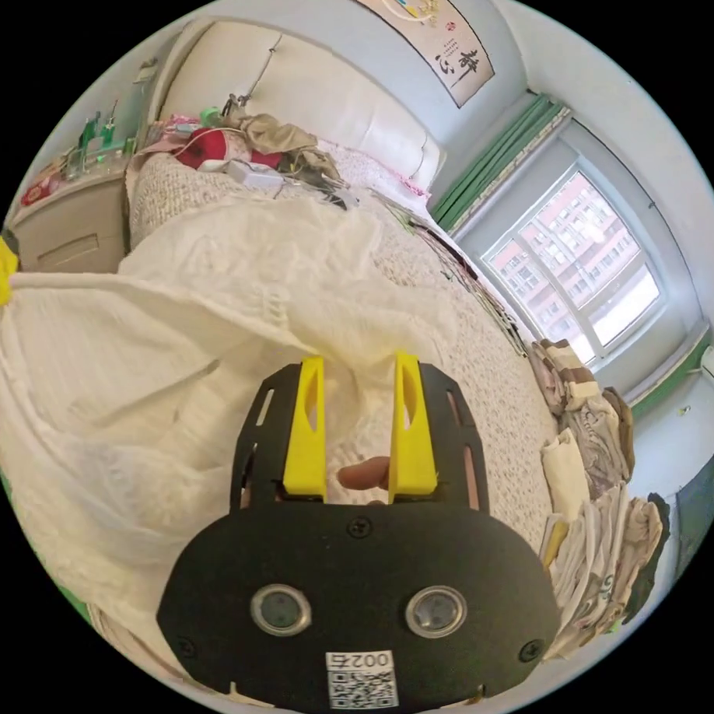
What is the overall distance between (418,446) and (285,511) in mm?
47

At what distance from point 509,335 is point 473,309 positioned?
31.4 cm

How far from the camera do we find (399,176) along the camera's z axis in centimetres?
139.6

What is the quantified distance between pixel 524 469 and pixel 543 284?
9.695 feet

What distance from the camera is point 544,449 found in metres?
0.475

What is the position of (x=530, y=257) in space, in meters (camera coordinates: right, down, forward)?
(2.237, -1.300, 2.110)

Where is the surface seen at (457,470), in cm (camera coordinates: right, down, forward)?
(3.3, 3.7, 6.1)

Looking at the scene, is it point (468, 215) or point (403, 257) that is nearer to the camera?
point (403, 257)

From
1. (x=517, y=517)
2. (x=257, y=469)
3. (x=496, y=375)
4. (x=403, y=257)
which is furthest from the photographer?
(x=403, y=257)

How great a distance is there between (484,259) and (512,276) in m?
0.454

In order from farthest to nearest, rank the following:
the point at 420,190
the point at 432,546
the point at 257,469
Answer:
the point at 420,190 → the point at 257,469 → the point at 432,546

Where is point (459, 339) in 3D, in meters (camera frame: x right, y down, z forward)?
(0.271, -0.047, 0.541)

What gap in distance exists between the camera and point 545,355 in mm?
860

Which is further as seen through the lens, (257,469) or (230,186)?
(230,186)

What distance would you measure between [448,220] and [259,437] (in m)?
3.061

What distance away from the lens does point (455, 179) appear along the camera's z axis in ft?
6.673

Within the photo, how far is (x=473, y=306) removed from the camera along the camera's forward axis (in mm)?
858

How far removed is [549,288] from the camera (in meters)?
2.104

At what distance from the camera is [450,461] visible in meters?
0.064

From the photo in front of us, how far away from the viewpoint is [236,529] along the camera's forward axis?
0.134 ft

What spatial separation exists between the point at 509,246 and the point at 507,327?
7.178ft

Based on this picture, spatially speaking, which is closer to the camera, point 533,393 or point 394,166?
point 533,393

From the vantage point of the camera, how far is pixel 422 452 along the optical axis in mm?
68
